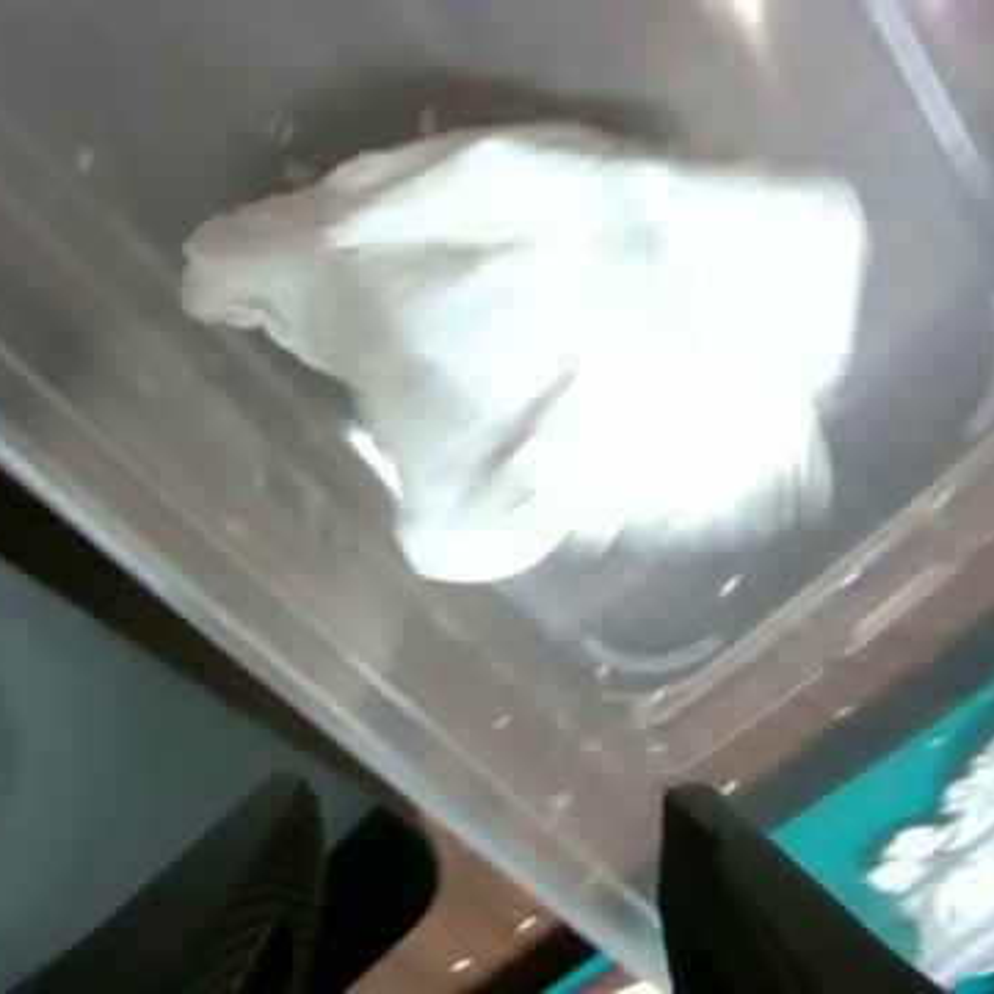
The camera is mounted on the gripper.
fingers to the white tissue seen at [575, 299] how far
12.0 cm.

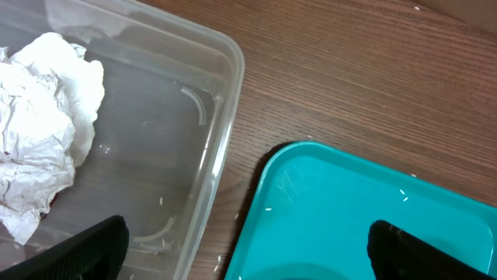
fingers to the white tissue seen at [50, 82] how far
18.8 cm.

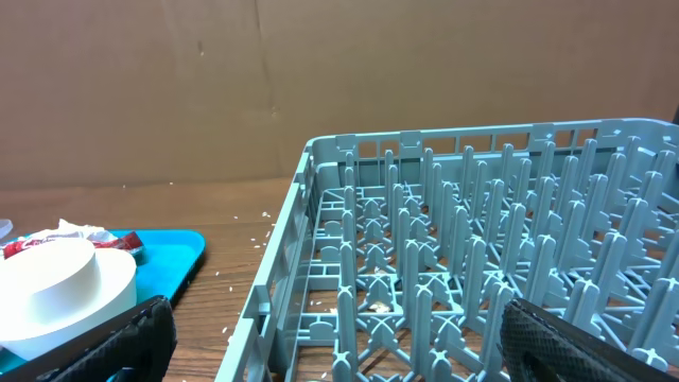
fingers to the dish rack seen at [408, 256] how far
16.4 cm.

